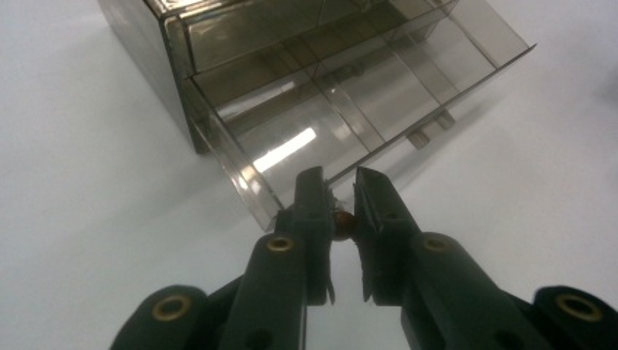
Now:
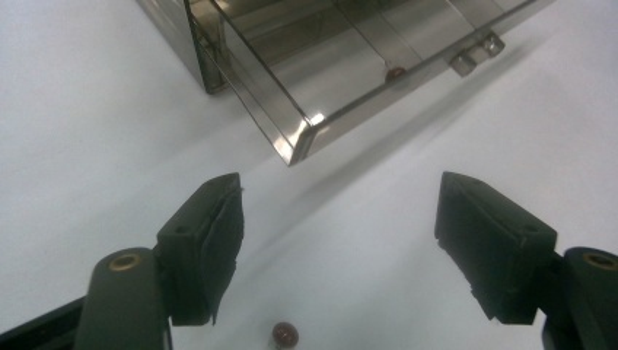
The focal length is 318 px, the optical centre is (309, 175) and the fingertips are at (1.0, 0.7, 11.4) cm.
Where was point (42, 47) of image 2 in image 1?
[50, 109]
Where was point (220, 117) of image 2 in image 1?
[208, 175]
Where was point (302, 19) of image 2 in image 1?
[281, 94]
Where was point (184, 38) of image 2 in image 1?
[177, 109]
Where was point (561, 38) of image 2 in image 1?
[516, 97]
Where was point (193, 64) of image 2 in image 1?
[184, 128]
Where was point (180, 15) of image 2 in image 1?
[174, 95]
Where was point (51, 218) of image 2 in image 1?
[56, 272]
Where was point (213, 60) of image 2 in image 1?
[201, 134]
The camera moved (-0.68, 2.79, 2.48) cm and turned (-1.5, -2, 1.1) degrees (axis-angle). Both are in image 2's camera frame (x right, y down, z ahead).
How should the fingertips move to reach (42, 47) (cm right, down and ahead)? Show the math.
In image 1: (50, 109)
Lens distortion: small
Without the rotation = (50, 109) rotated by (1.5, 2, -1.1) degrees = (65, 107)
Shift in y = 107 − 47 = 60 px
Pixels from centre = 107 − 175 = -68 px
Depth = (focal length × move down − pixels from centre × move ahead) / shift = (318 × 2.79 − (-68) × 2.48) / 60 = (887.22 − (-168.64)) / 60 = 1055.86 / 60 = 17.6 cm
Right of the camera ≈ -14.9 cm
Down from the camera ≈ -7.2 cm
From the fingertips = (right, down, depth) − fingertips = (-14.9, -7.2, 17.6) − (1.0, 0.7, 11.4) = (-15.9, -7.9, 6.2) cm
Between the fingers? no
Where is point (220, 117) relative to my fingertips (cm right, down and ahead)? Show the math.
In image 1: (208, 175)
Lens distortion: small
Without the rotation = (208, 175) rotated by (1.5, 2, -1.1) degrees = (220, 169)
Shift in y = 169 − 117 = 52 px
Pixels from centre = 169 − 175 = -6 px
Depth = (focal length × move down − pixels from centre × move ahead) / shift = (318 × 2.79 − (-6) × 2.48) / 52 = (887.22 − (-14.88)) / 52 = 902.1 / 52 = 17.3 cm
Right of the camera = (x − centre x) × depth / focal length = (220 − 309) × 17.3 / 318 = -4.8 cm
Down from the camera = (y − centre y) × depth / focal length = (117 − 175) × 17.3 / 318 = -3.2 cm
From the fingertips = (right, down, depth) − fingertips = (-4.8, -3.2, 17.3) − (1.0, 0.7, 11.4) = (-5.8, -3.9, 5.9) cm
Between the fingers? no
